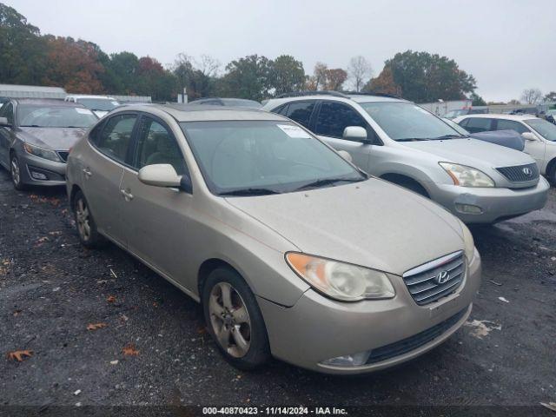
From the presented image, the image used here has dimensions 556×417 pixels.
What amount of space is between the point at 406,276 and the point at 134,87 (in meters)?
70.8

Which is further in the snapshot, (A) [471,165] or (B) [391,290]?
(A) [471,165]

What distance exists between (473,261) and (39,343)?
319 cm

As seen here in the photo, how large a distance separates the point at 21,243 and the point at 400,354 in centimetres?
465

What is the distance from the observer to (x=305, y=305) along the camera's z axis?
2.40m

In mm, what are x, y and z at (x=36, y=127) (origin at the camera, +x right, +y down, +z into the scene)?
(-4444, -1492, 8086)

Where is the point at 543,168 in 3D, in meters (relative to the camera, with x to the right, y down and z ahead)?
(6.03, -0.90, 10.00)

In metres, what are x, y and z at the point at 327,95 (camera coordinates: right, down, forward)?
(0.76, -1.72, 6.66)

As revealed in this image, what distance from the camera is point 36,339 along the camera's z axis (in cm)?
328

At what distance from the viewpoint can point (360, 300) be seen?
2422 millimetres

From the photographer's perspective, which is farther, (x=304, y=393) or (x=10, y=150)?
(x=10, y=150)

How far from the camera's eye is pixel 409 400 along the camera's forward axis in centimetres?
267

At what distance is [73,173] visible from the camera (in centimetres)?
506

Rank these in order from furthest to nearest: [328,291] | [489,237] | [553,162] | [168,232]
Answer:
[553,162], [489,237], [168,232], [328,291]

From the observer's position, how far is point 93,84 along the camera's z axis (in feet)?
196

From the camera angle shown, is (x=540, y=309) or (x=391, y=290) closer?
(x=391, y=290)

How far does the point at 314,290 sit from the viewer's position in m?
2.41

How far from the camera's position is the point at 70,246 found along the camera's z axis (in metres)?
5.21

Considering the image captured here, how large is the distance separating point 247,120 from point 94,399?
252 centimetres

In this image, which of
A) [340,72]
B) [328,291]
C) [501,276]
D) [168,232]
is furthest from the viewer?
[340,72]

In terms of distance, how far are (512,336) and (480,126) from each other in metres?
8.51

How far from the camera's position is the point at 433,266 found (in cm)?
267

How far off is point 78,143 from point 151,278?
195cm
